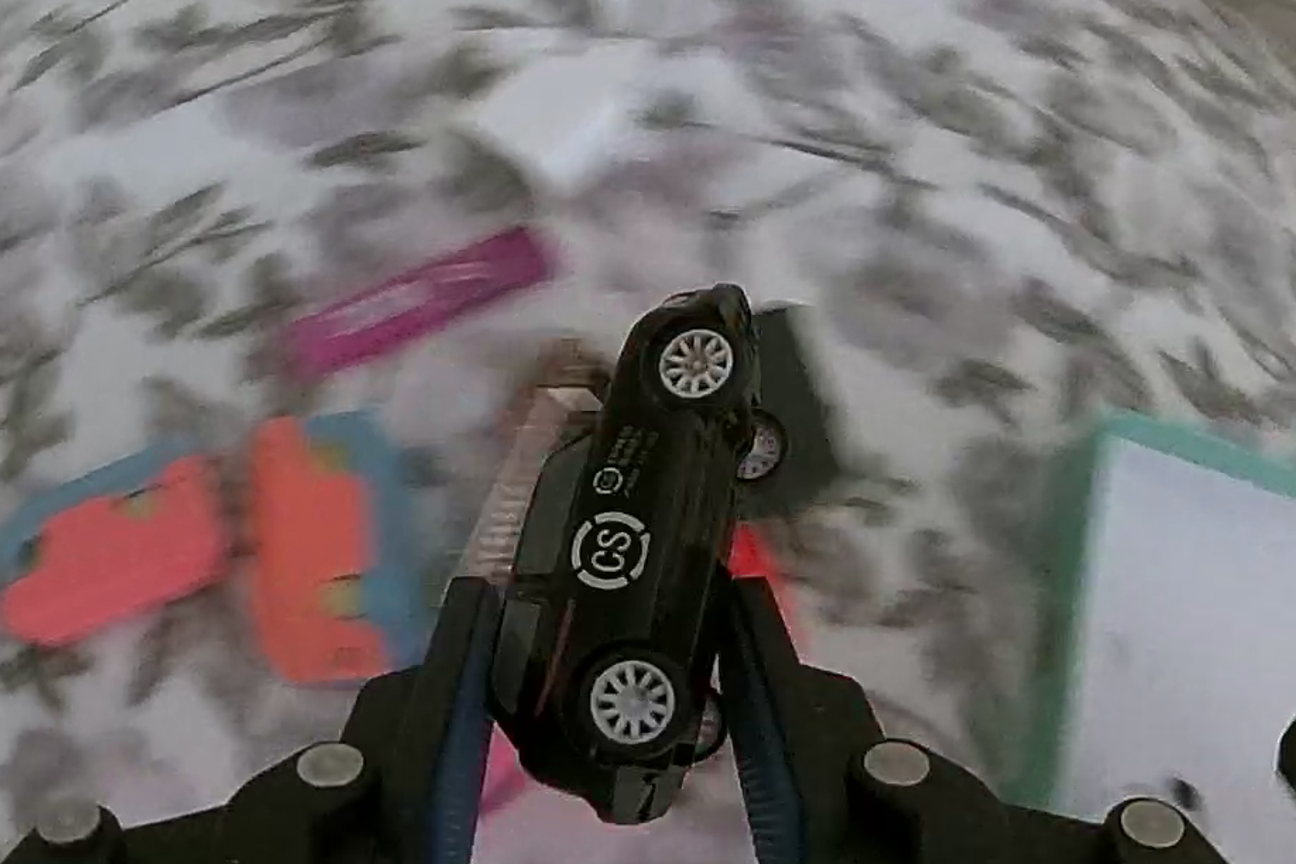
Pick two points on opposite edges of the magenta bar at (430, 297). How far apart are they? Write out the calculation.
Actual size ≈ 8.7 cm
Opposite edges: (285, 361), (550, 246)
Size in the image = √((550 - 285)² + (361 - 246)²) = 289 px
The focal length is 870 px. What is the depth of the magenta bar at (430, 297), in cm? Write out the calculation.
Depth = focal length · actual size / size in the image = 870 · 8.7 / 289 = 26.2 cm
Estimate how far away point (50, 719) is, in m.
0.196
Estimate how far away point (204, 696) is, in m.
0.205
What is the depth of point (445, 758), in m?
0.083
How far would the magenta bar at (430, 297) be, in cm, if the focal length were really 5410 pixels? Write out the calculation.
Depth = focal length · actual size / size in the image = 5410 · 8.7 / 289 = 162.9 cm
